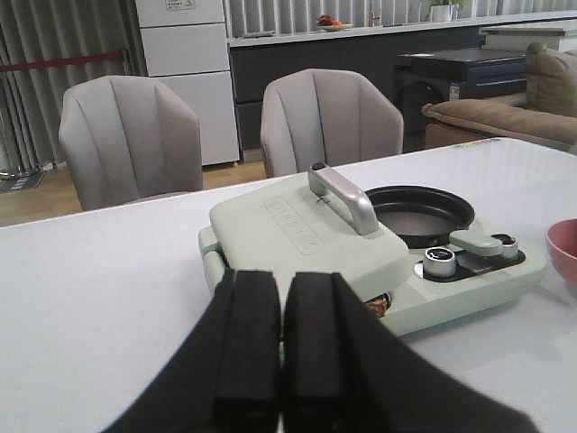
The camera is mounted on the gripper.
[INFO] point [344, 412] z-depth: 3 inches.
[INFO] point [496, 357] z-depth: 18 inches.
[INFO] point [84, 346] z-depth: 20 inches.
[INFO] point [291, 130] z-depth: 57 inches.
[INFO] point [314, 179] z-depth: 21 inches.
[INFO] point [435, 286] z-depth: 18 inches.
